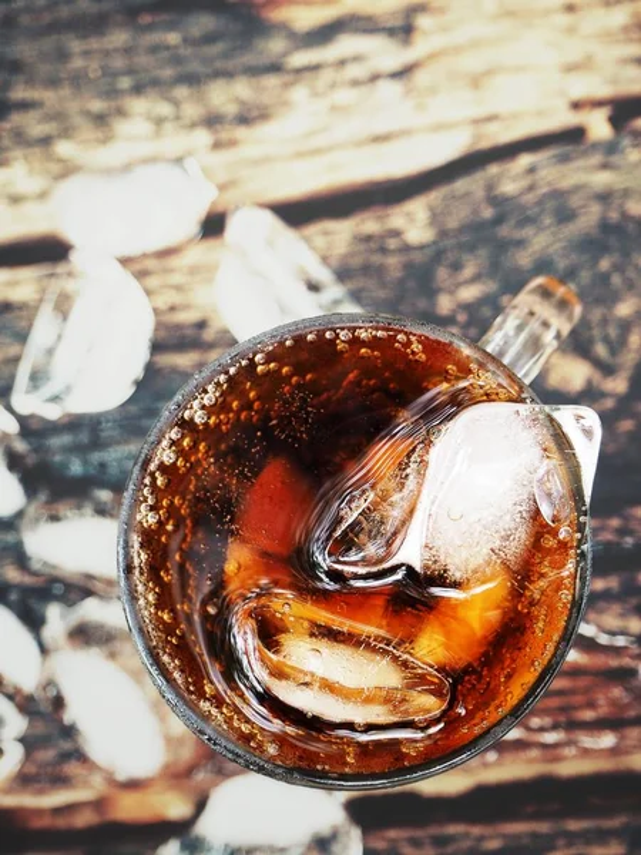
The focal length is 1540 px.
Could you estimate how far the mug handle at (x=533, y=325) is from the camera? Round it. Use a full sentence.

From where the picture was taken, the mug handle at (x=533, y=325) is about 31 cm away.

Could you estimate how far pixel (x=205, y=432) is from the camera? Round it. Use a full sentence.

From where the picture was taken, pixel (x=205, y=432) is about 28 cm away.

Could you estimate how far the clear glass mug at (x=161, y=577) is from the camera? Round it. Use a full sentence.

From where the picture was taken, the clear glass mug at (x=161, y=577) is about 29 cm away.

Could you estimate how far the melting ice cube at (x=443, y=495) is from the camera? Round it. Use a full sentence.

From where the picture was taken, the melting ice cube at (x=443, y=495) is about 28 cm away.

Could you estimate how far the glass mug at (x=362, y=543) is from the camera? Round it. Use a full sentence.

From where the picture was taken, the glass mug at (x=362, y=543) is about 28 cm away.

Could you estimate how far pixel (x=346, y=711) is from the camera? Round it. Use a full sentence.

From where the picture was taken, pixel (x=346, y=711) is about 28 cm away.

